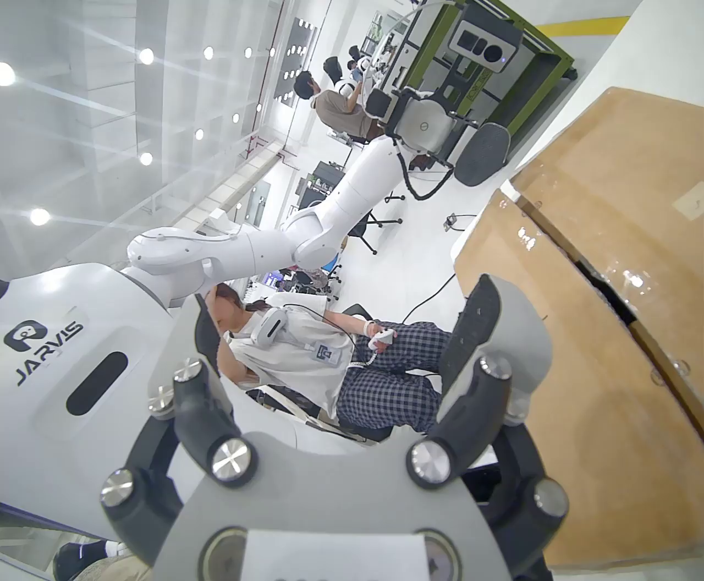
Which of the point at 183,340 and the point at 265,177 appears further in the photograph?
the point at 265,177

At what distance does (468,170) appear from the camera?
0.867 feet

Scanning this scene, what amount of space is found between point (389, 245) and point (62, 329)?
106.49 inches

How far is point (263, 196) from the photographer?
5.193 metres

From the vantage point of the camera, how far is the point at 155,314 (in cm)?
33.4

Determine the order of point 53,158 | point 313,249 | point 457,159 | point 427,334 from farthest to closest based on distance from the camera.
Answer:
1. point 53,158
2. point 427,334
3. point 313,249
4. point 457,159

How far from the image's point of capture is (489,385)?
0.067 metres

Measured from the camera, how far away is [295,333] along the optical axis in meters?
1.002

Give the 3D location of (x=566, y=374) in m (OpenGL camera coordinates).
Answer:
(0.162, -0.069, -0.173)

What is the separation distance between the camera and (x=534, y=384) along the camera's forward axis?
7.3cm

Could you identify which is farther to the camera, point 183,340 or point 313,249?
point 313,249

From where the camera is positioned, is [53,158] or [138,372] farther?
[53,158]

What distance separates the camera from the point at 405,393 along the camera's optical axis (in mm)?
812

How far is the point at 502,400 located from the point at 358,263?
3.502 meters

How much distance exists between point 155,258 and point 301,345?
2.179 ft

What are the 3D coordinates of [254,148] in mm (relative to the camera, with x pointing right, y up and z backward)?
(-1773, 2713, -5382)

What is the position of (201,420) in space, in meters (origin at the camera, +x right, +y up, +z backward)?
(-0.034, -0.035, -0.064)

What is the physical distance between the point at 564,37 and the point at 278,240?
7.502 ft

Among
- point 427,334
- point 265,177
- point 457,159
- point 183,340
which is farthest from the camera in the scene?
point 265,177

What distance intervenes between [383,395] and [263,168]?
523.0 cm

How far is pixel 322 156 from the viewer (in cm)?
516.2

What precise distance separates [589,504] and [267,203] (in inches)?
219.09

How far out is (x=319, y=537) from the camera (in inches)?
1.79
